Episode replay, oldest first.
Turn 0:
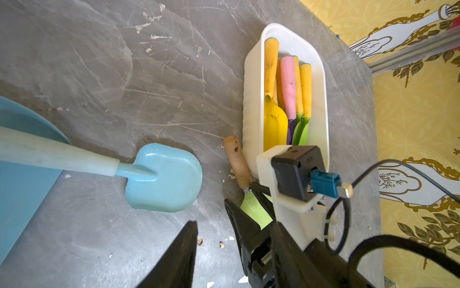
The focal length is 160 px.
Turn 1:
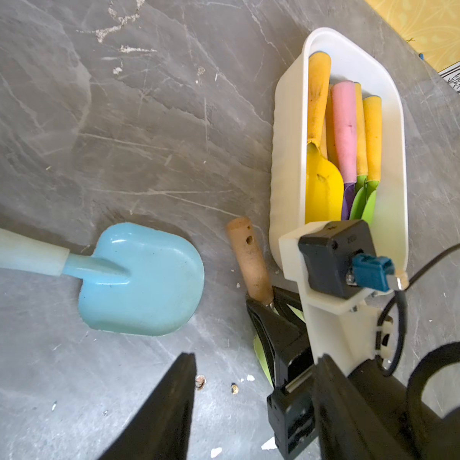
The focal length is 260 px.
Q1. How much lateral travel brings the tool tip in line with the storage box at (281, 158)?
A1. For the storage box at (281, 158): 32 millimeters right.

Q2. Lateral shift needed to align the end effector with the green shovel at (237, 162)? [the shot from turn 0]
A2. For the green shovel at (237, 162): 10 millimeters right.

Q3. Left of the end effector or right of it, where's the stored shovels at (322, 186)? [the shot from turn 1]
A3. Should be right.

